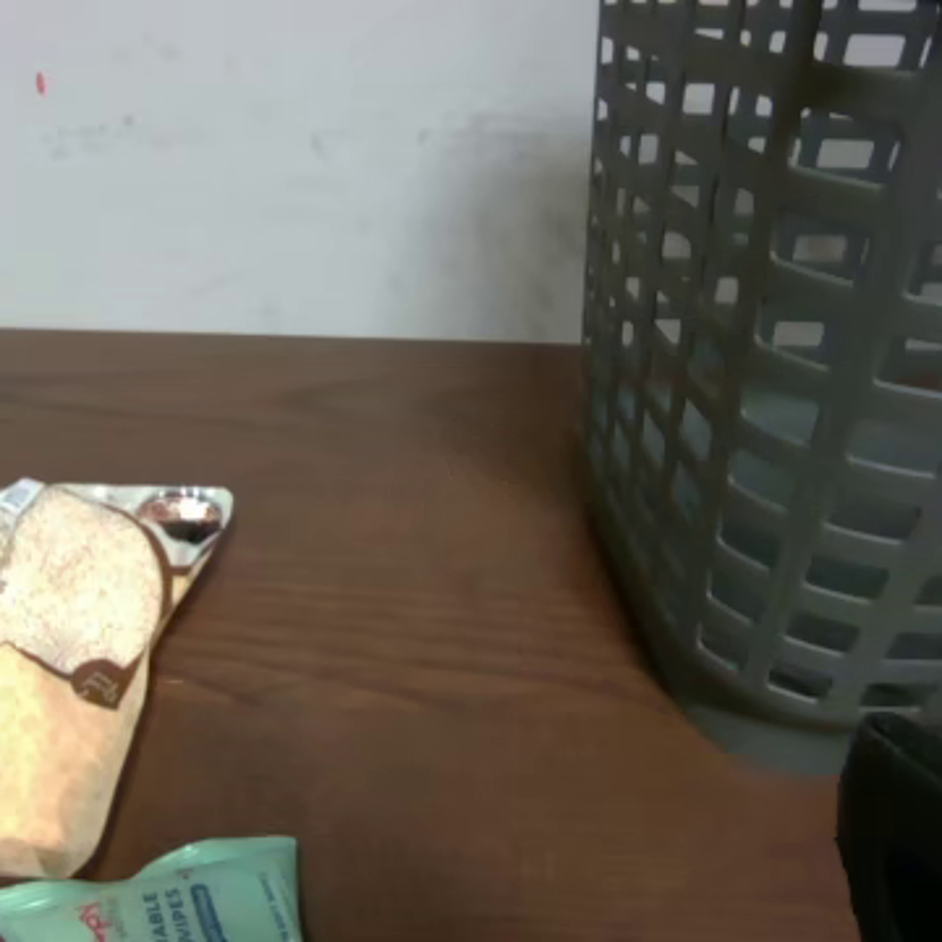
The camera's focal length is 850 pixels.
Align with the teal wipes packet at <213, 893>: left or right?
left
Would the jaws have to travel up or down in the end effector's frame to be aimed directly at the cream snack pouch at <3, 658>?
down
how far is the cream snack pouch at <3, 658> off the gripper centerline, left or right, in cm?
12.8 left
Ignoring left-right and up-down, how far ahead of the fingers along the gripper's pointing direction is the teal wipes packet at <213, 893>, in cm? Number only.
8.3
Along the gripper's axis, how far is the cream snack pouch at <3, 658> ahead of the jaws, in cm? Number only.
17.7
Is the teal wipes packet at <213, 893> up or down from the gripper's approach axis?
down
